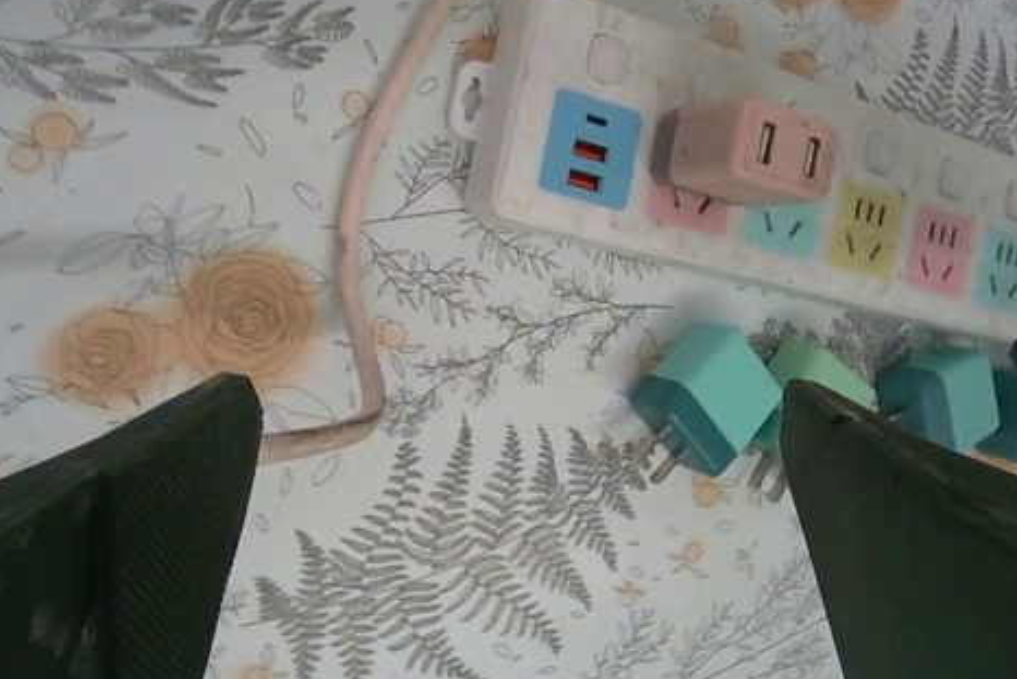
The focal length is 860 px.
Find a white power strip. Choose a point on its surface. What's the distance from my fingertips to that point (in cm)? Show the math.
Where the fingertips would meet: at (516, 393), depth ≈ 14.9 cm
White power strip: at (937, 230), depth ≈ 35.0 cm
Forward = object depth - fingertip depth = 35.0 - 14.9 = 20.1 cm
Right of the fingertips ≈ 17.5 cm
Down from the fingertips ≈ -4.1 cm
Distance = √(forward² + right² + down²) = √(20.1² + 17.5² + (-4.1)²) = 27.0 cm
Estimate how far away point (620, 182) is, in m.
0.289
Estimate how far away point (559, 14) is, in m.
0.275
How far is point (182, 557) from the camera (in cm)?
11.7
